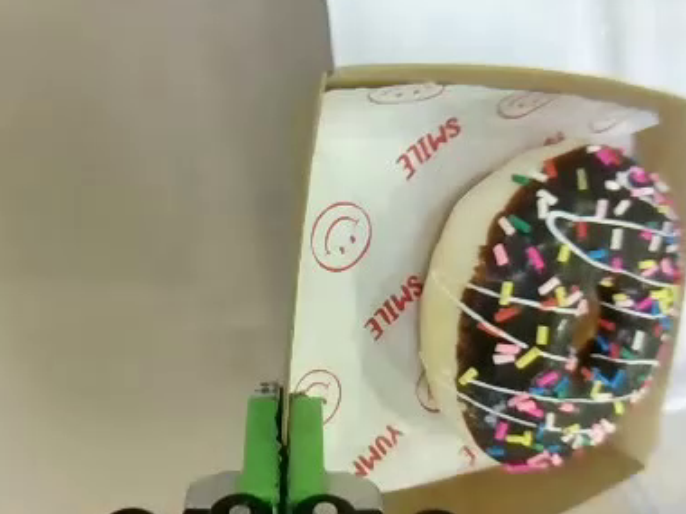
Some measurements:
How far is the donut located at (571, 305) from me, looking through this camera? Measure in millimeters. Digits only.
=> 157
How far is the surface at (679, 36) from me, looking through this camera? Measure in millimeters. Digits only.
=> 310
How far is the surface at (349, 457) from me, looking through this camera? Measure in millimeters. Digits only.
=> 182
